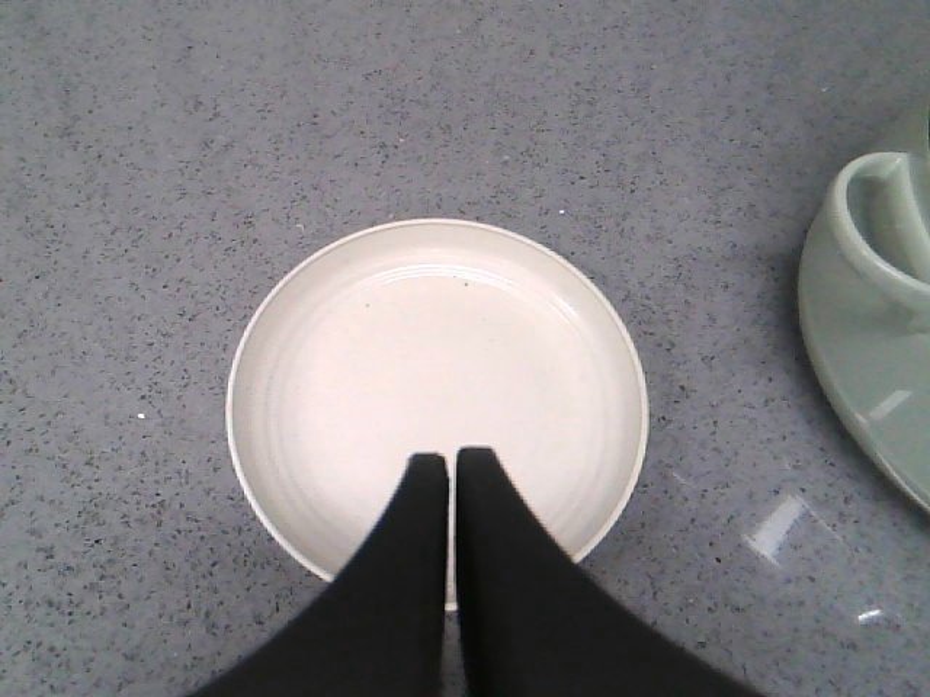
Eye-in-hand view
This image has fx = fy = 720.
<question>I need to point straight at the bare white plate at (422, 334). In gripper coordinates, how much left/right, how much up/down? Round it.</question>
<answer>left by 1 cm; down by 7 cm</answer>
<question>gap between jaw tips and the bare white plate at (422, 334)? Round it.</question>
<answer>25 cm</answer>
